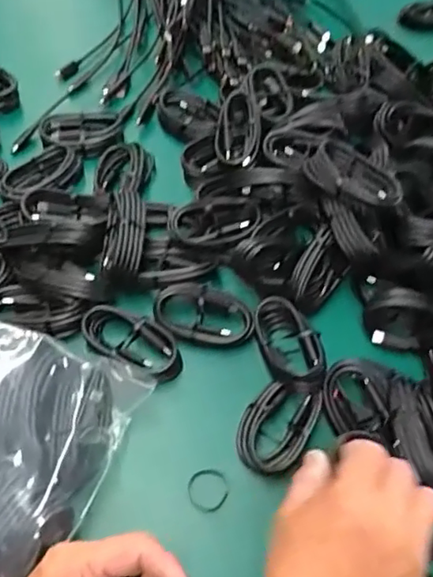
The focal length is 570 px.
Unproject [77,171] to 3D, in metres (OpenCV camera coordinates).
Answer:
(-0.124, -0.105, 0.515)

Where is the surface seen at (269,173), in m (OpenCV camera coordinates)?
(0.042, -0.090, 0.448)

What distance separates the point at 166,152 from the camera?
57.7 centimetres

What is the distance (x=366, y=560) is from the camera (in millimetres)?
263

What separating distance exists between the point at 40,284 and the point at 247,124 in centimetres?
22.8

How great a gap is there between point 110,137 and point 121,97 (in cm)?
6.8

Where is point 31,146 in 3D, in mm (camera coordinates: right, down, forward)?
(-172, -131, 533)

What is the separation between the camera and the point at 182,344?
0.424 m

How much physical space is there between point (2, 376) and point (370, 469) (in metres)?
0.232

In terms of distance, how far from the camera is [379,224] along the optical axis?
42.4 cm

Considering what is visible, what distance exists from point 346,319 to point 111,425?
7.66 inches

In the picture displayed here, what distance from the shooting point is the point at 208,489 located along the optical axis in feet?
1.220

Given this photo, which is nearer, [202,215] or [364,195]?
[364,195]

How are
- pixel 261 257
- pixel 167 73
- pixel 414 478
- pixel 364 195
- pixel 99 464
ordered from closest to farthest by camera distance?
pixel 414 478, pixel 99 464, pixel 364 195, pixel 261 257, pixel 167 73

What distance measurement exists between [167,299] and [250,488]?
0.492 ft

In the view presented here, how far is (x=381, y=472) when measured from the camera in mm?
299

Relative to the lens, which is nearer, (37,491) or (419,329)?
(37,491)

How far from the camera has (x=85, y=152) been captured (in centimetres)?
52.2

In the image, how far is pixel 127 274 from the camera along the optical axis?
1.396 feet

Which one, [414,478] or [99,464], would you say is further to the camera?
[99,464]

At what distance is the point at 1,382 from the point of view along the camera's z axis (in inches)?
14.40

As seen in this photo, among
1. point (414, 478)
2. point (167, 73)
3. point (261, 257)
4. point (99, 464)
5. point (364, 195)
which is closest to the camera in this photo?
point (414, 478)

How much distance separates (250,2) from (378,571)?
598mm
